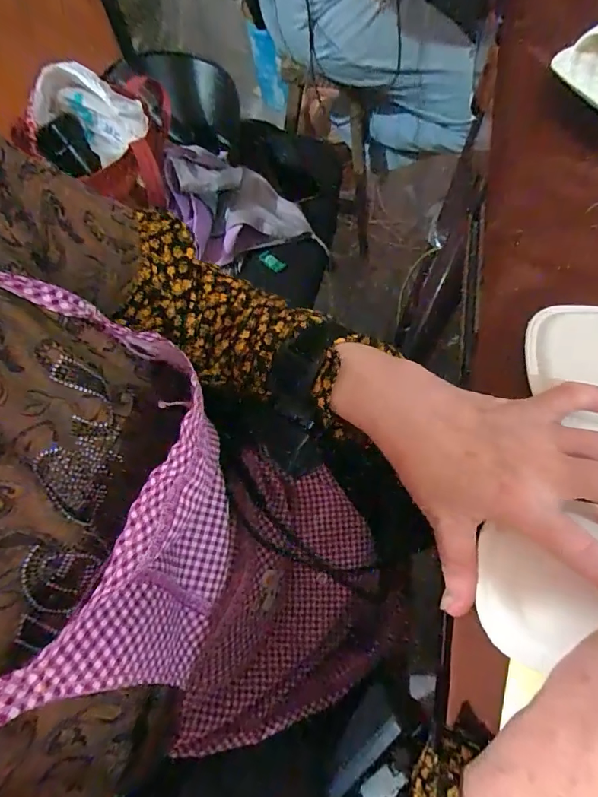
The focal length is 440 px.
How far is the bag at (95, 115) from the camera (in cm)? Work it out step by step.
Edges: (37, 77), (145, 136)
True size ≈ 17.9 cm
Size in the image = sqrt((145 - 37)^2 + (136 - 77)^2) = 123 px
Depth = focal length * true size / size in the image = 440 * 17.9 / 123 = 64.0 cm
